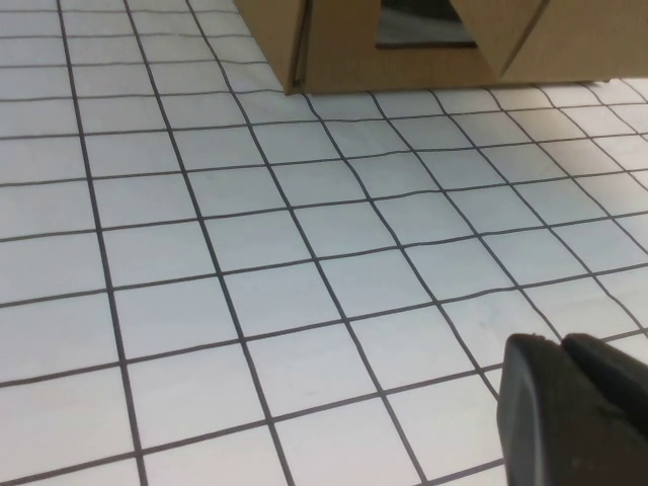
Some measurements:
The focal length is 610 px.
Need depth of the surface at column 238, row 269 from the camera.
283 mm.
Say the depth of the surface at column 432, row 105.
424 mm.
I want to know how far the surface at column 242, row 339 is from the camera.
255 mm.
Compare the depth of the surface at column 390, row 313 and the surface at column 395, row 31. Which is farther?
The surface at column 395, row 31.
